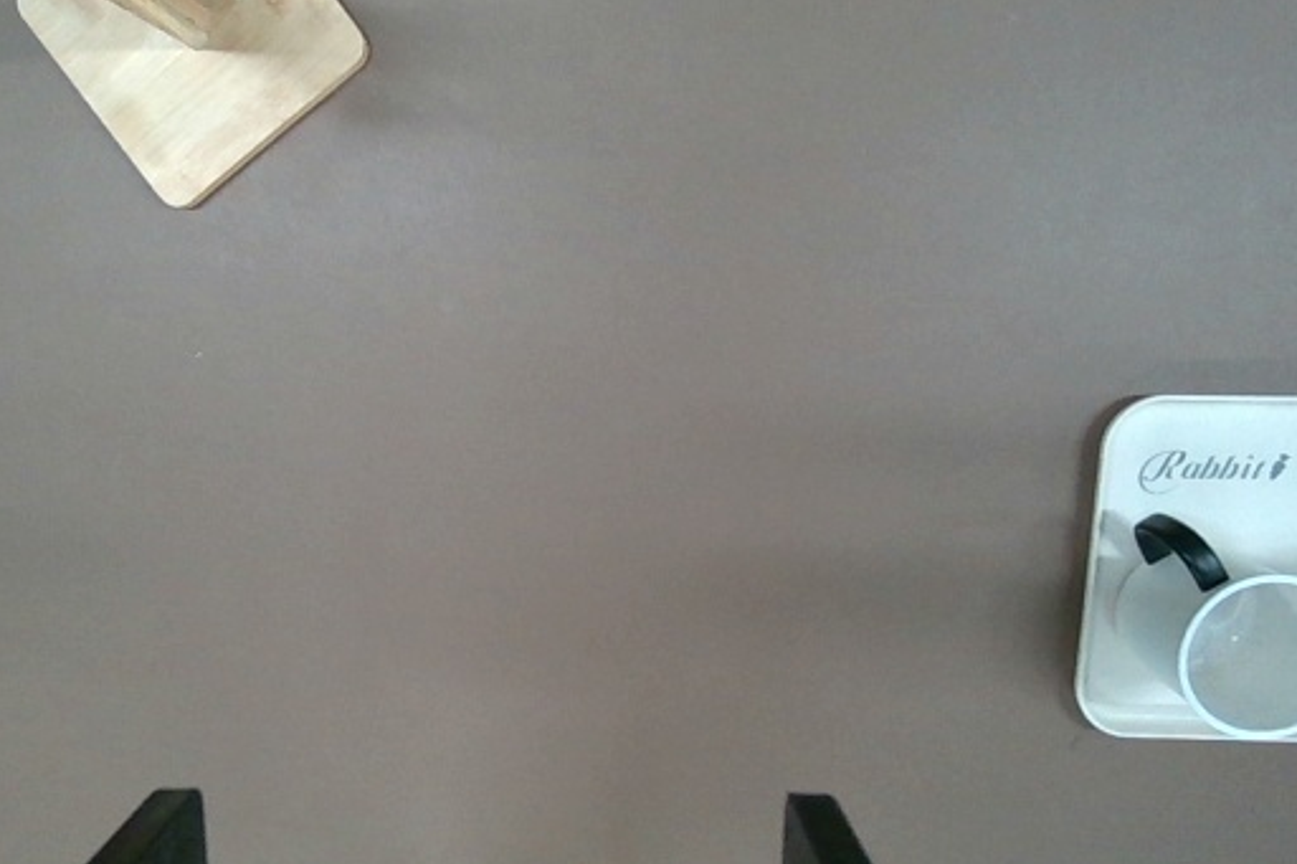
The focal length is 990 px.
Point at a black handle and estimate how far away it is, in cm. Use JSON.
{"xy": [1164, 535], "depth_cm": 56.5}
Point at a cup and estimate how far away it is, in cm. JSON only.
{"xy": [1252, 644], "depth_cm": 61.7}
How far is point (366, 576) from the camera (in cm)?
65.2
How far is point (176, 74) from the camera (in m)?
0.591
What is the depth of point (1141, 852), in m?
0.653
